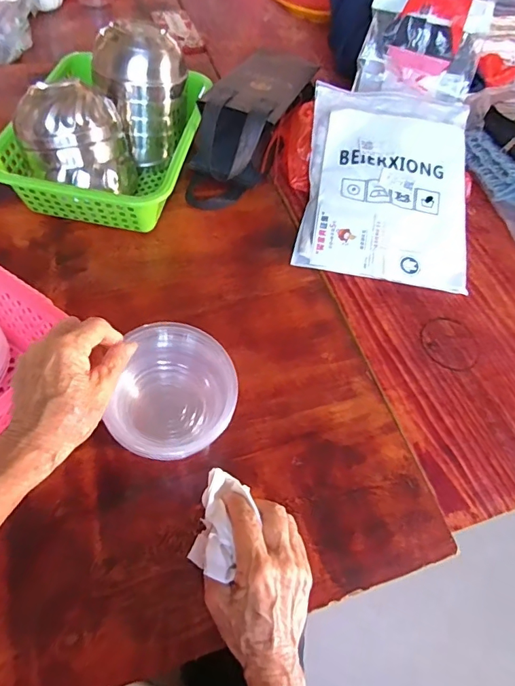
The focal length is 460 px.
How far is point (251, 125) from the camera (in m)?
0.644
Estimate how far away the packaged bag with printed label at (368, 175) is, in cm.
63.7
